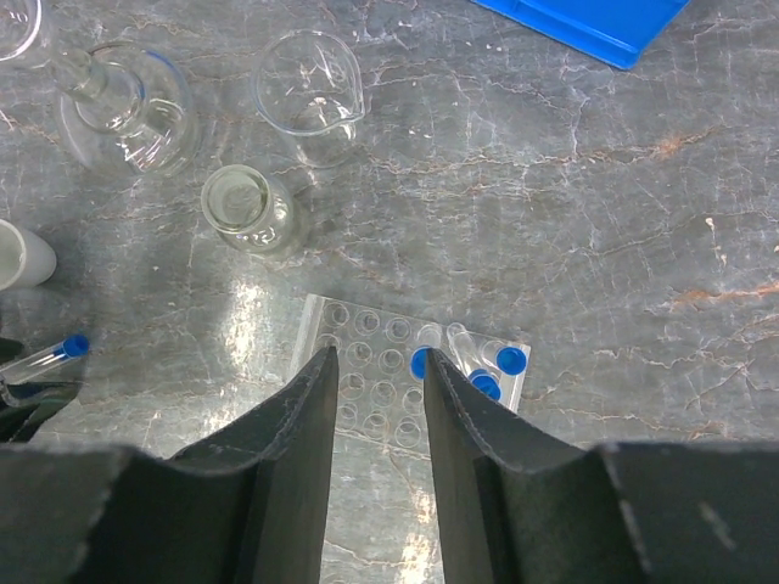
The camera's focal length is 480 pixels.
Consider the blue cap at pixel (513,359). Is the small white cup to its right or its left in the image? Left.
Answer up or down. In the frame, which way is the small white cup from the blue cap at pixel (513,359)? Up.
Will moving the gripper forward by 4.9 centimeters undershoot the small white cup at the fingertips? Yes.
